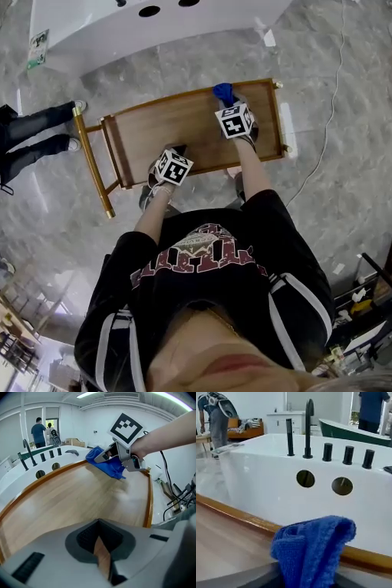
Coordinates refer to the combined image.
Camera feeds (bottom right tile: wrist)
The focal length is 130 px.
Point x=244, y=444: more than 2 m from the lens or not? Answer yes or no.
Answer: no
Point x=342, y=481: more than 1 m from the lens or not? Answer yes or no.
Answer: no
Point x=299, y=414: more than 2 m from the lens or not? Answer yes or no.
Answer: yes
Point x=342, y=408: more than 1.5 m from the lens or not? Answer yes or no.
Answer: yes
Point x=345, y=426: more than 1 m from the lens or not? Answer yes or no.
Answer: yes
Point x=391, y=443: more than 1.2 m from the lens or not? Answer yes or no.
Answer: yes
